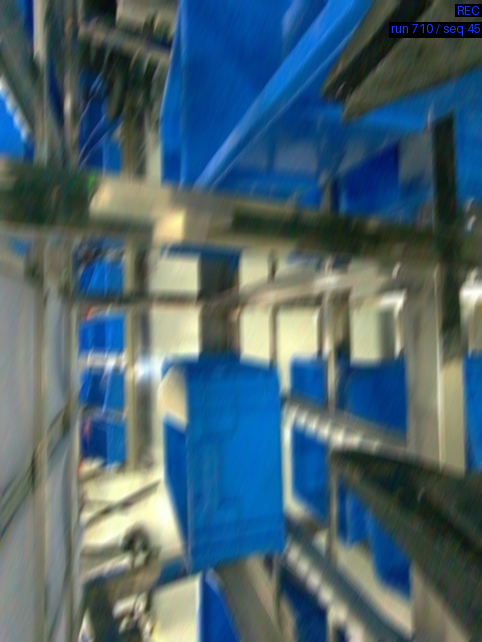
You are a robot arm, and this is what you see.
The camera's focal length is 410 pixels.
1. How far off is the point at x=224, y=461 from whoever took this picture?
65.0 cm from the camera.
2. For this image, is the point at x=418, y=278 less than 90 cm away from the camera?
yes
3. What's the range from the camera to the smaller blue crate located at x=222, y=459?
The smaller blue crate located at x=222, y=459 sits about 65.0 cm away.
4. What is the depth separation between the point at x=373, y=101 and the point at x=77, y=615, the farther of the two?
Estimated 64.5 cm.
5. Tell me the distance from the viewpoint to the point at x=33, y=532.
Approximately 41.9 cm.
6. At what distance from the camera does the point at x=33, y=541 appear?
Estimated at 41.9 cm.
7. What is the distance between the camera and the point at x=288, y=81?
I'd estimate 27.5 cm.
